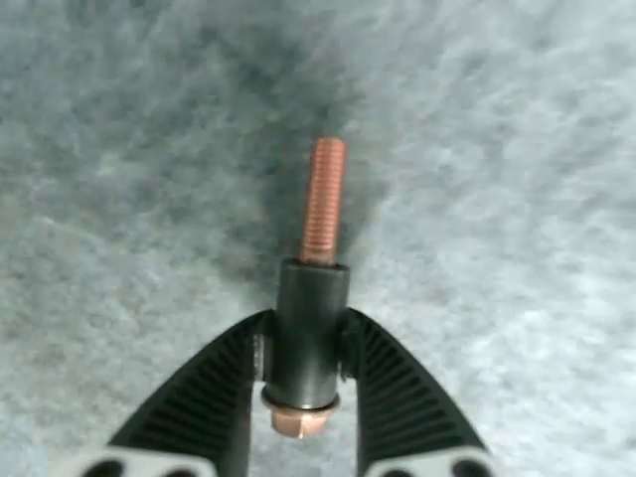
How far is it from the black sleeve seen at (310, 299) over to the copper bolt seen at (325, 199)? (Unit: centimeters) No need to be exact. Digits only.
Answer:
3
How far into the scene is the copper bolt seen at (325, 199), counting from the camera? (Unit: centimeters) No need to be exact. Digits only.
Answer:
12
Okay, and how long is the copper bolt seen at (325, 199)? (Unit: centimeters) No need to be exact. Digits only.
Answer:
3
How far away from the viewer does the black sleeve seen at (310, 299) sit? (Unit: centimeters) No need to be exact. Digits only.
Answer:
12
